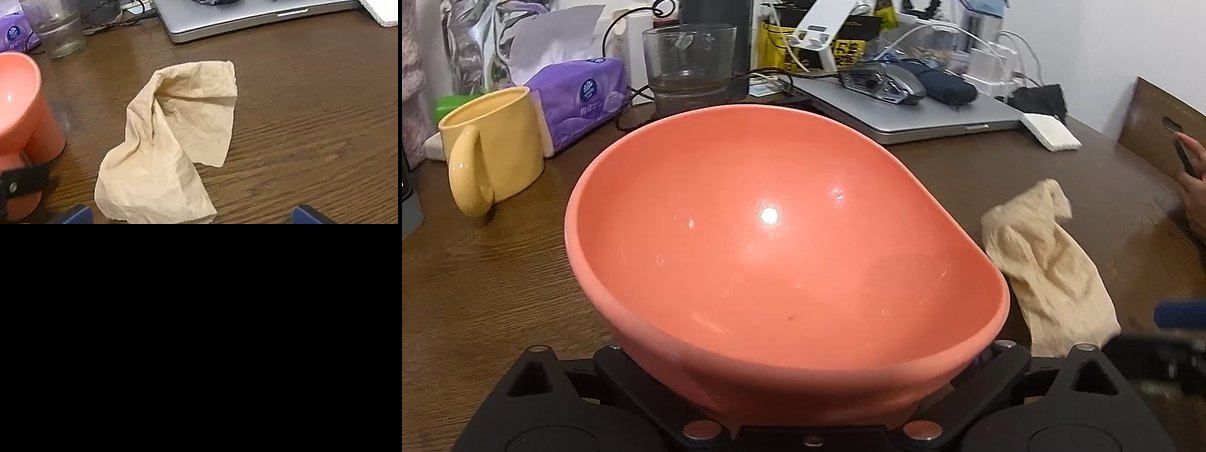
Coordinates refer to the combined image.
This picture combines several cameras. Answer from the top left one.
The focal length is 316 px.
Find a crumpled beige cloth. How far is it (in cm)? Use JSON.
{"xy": [170, 159], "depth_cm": 17.3}
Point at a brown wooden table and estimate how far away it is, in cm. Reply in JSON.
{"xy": [360, 142], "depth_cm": 20.4}
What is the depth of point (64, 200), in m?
0.21
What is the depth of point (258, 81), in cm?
28.5
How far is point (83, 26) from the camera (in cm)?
46.7
